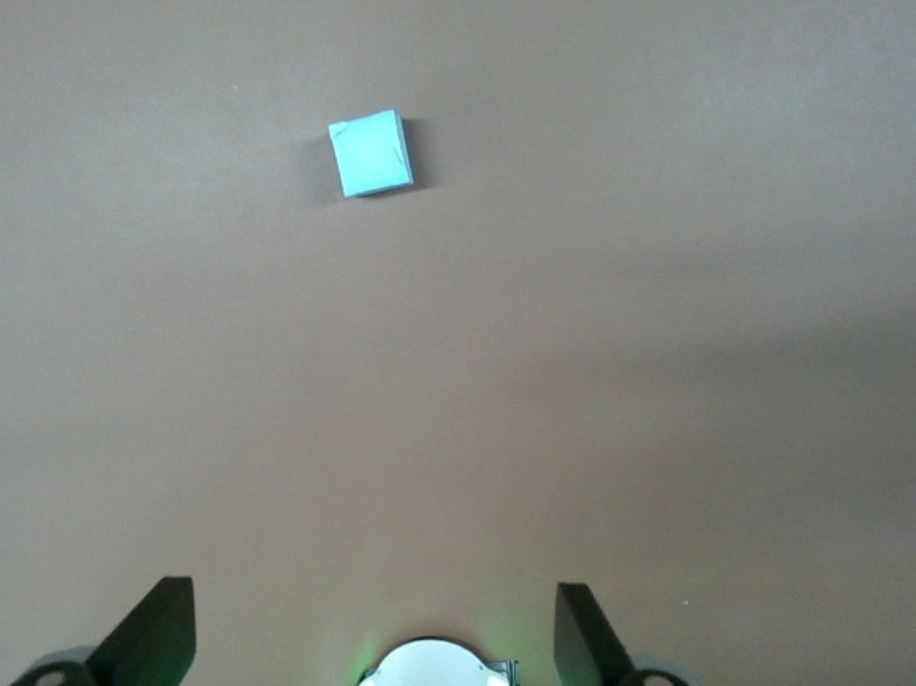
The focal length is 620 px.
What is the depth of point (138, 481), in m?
0.713
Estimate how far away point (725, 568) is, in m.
0.700
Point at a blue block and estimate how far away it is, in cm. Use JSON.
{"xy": [372, 158], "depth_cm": 53.4}
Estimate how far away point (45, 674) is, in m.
0.105
